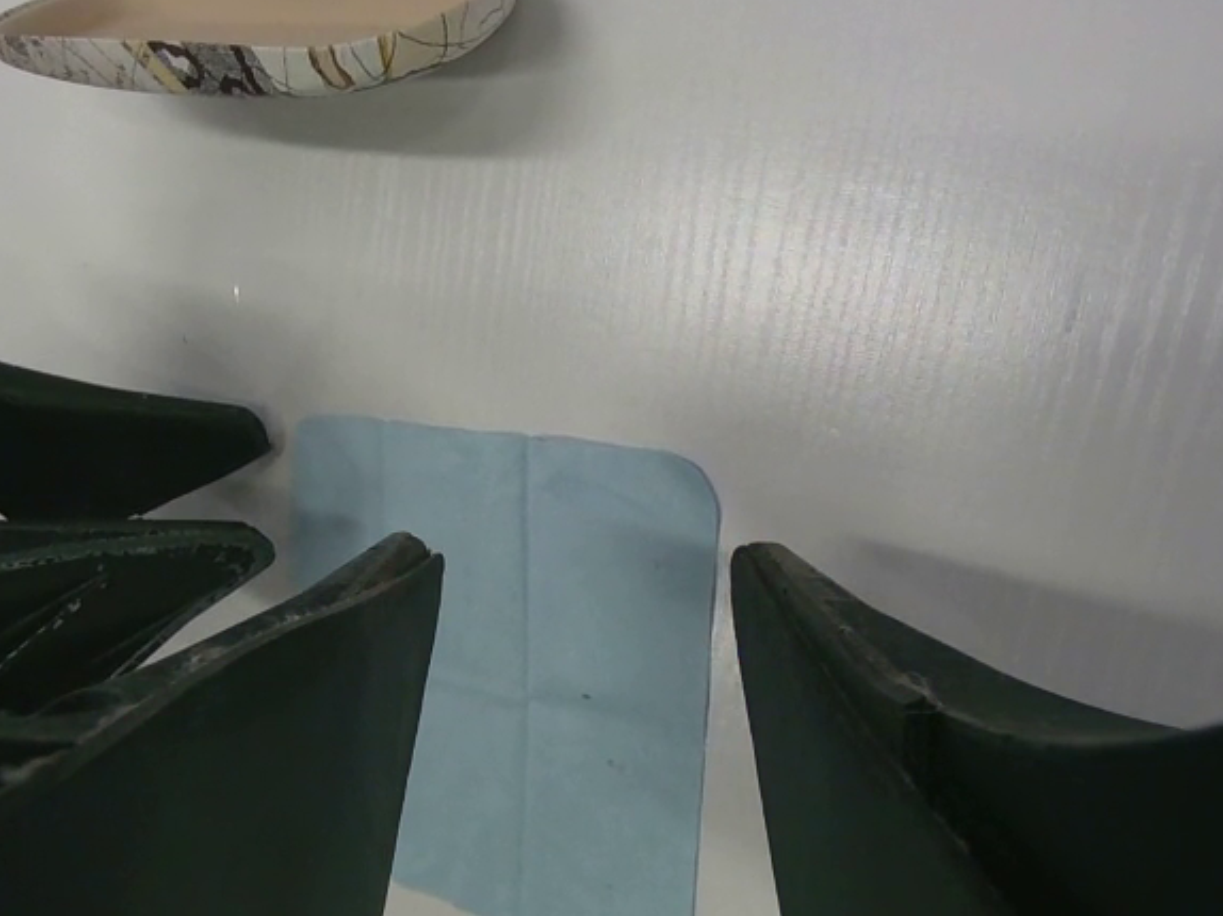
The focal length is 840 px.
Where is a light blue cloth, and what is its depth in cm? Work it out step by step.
Location: (550, 821)
Endpoints: (479, 915), (509, 434)
Size in pixels = sqrt((509 - 479)**2 + (915 - 434)**2) = 482 px
True size ~ 13.5 cm
Distance = focal length * true size / size in pixels = 840 * 13.5 / 482 = 23.5 cm
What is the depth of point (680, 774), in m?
0.199
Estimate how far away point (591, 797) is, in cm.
21.1
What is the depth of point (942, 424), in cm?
16.4
